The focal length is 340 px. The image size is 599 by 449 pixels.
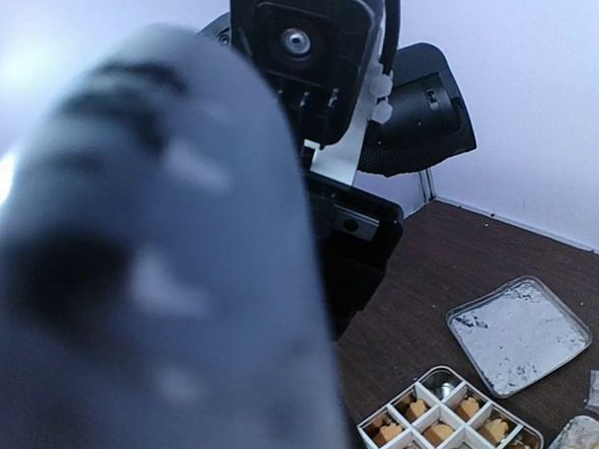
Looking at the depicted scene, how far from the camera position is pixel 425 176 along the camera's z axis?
2.847 ft

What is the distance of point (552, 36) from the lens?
38.6cm

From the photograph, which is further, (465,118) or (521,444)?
(521,444)

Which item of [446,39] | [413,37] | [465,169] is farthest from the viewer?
[465,169]

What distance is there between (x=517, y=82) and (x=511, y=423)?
56.9 centimetres

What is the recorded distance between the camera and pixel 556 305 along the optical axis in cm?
41.9

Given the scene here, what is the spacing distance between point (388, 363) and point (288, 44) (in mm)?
503

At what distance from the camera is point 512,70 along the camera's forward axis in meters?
0.50

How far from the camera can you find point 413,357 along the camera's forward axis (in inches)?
18.44

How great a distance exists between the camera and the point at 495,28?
0.48m

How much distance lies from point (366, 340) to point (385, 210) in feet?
1.52

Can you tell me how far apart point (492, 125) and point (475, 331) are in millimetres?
426

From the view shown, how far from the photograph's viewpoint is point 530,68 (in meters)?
0.46

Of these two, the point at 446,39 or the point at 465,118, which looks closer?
the point at 465,118

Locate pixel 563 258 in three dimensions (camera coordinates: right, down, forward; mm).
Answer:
(496, 66, 491)

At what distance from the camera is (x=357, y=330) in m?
0.56

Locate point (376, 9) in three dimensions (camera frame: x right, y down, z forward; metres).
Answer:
(0.016, -0.046, 0.060)

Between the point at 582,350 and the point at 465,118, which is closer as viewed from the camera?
the point at 465,118

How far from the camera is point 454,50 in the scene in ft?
1.95

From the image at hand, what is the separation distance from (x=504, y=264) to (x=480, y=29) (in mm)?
462

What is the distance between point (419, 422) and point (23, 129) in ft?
2.60

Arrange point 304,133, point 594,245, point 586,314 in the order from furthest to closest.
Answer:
point 594,245 → point 586,314 → point 304,133

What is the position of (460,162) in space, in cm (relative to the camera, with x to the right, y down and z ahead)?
(39.4, -15.1, 74.7)
